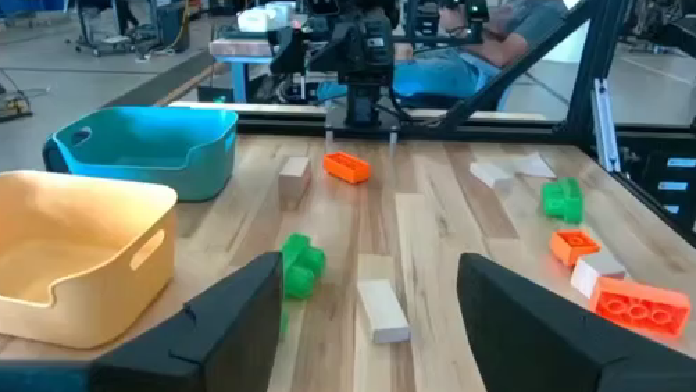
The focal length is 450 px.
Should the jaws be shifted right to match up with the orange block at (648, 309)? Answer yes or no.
Yes.
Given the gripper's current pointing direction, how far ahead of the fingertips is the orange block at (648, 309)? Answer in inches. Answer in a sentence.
In the gripper's forward direction, the gap from the tips to the orange block at (648, 309) measures 8.4 in.
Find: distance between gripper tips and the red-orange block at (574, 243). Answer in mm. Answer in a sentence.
Right now, the red-orange block at (574, 243) is 402 mm from the gripper tips.
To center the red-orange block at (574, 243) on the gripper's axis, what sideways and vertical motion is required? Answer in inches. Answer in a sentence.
The alignment correction needed for the red-orange block at (574, 243) in the gripper's frame is 8.7 in to the right and 5.5 in down.
